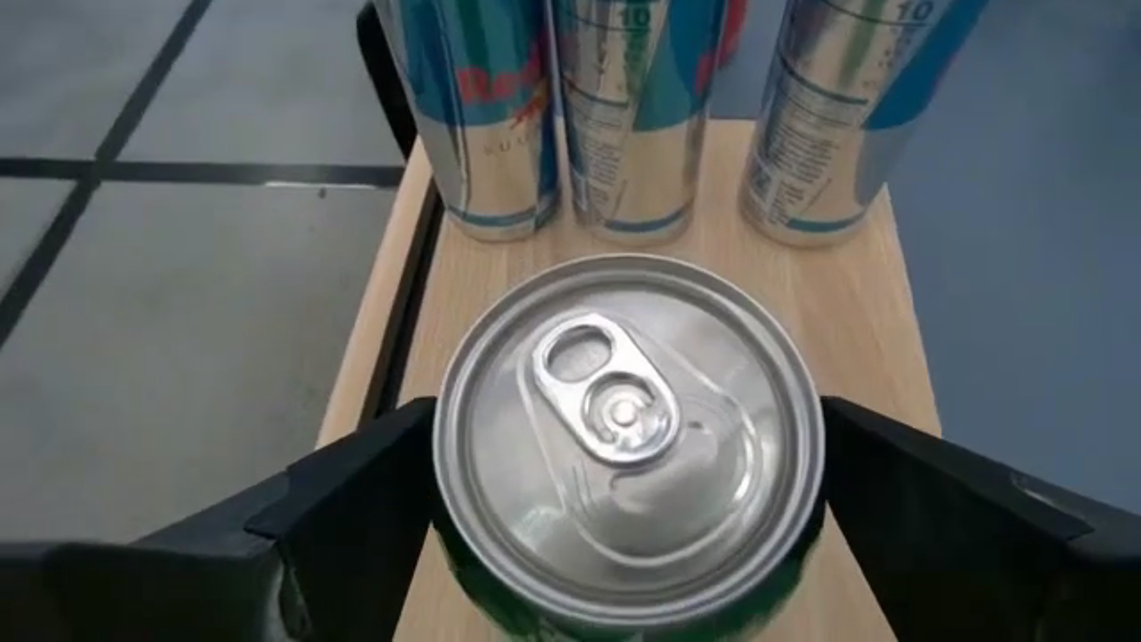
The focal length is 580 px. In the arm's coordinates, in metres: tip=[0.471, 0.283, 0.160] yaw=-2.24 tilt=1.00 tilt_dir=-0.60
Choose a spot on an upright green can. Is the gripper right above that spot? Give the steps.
Upright green can: pixel (628, 437)
Spot straight below the gripper: (629, 427)
Offset right in the image ≈ 0.001 m
Offset up in the image ≈ -0.012 m
Image right, in the arm's axes = (cos(yaw), sin(yaw)) = (cos(-2.24), sin(-2.24)) = (-0.620, -0.784)
Image up, in the arm's axes = (-sin(yaw), cos(yaw)) = (0.784, -0.620)
Move = offset right × image right + offset up × image up = 0.001 × (-0.620, -0.784) + (-0.012) × (0.784, -0.620) = (-0.010, 0.007) m
Target = tip + move = (0.471, 0.283) + (-0.010, 0.007) = (0.461, 0.290) m
Length of the move = √((-0.010)² + 0.007²) = 0.012 m
Lined up (within 0.02 m)? 0.012 < 0.02, so yes
